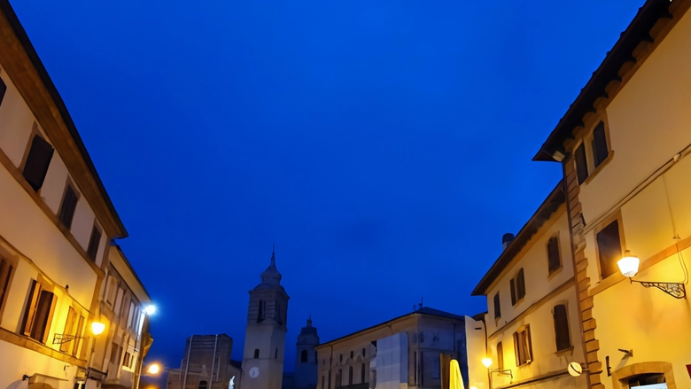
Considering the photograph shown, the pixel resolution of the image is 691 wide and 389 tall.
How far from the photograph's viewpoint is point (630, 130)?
11490 mm

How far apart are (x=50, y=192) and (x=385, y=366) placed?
36281mm

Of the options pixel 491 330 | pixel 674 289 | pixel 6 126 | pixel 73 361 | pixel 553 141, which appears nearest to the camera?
pixel 674 289

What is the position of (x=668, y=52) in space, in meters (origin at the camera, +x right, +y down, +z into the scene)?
(6.88, -3.01, 10.23)

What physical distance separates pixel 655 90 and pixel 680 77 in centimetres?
86

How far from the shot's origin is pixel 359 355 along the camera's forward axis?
174 ft

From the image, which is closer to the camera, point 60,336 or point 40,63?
point 40,63

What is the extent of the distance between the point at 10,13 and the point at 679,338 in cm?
1569

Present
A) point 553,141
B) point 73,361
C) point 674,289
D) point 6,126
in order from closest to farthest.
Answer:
point 674,289, point 6,126, point 553,141, point 73,361

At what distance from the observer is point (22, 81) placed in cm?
1326

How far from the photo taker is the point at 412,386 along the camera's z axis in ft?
139

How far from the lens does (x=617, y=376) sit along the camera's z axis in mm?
11331

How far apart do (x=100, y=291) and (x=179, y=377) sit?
1631 inches

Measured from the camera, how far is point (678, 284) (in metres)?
9.14

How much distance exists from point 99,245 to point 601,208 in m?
19.4

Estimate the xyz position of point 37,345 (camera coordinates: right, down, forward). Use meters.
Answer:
(-9.32, 4.61, 15.90)

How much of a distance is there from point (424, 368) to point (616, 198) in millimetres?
34336

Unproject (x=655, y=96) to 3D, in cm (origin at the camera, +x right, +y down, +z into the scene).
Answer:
(682, -216, 1058)

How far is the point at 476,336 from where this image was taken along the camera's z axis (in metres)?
29.2

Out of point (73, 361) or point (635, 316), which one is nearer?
point (635, 316)

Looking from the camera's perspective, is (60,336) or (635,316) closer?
(635,316)

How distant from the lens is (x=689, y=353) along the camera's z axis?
8.83m

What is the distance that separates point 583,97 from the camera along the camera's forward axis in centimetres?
1329
